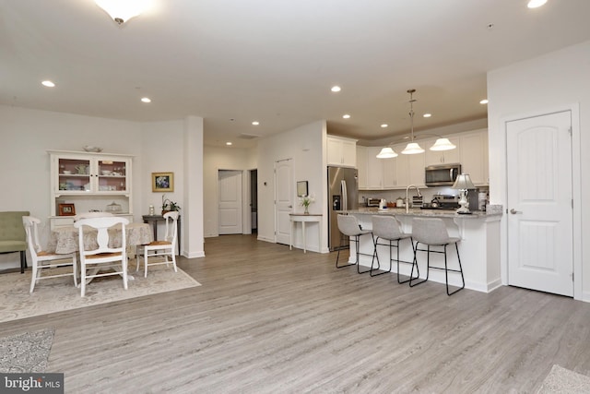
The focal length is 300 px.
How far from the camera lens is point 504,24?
279cm

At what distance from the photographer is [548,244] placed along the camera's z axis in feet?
11.3

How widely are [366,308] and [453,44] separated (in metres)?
2.93

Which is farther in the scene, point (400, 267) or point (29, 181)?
point (29, 181)

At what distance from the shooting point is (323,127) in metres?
6.18

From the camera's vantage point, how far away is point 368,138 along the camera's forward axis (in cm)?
827

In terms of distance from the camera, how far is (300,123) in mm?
6512

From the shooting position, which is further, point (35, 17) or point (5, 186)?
point (5, 186)

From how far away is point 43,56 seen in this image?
3336 millimetres

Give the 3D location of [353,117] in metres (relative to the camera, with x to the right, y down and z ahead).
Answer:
(1.20, -1.62, 6.09)

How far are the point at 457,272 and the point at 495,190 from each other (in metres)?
1.17

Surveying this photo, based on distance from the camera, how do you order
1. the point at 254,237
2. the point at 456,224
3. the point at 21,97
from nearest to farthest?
the point at 456,224, the point at 21,97, the point at 254,237

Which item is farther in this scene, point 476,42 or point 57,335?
point 476,42

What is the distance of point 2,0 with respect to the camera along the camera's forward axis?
2.39 m

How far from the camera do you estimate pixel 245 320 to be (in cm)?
277

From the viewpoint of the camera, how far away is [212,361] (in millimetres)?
2090

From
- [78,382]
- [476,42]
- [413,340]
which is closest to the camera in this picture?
[78,382]

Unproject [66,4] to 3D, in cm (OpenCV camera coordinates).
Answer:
(-187, -158, 244)

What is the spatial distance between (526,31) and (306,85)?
2524 mm

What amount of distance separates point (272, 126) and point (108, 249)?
13.9 feet

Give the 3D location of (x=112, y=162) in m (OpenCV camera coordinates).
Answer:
(-3.55, -0.66, 5.77)

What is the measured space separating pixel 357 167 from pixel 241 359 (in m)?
6.02

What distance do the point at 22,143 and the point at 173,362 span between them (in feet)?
17.8
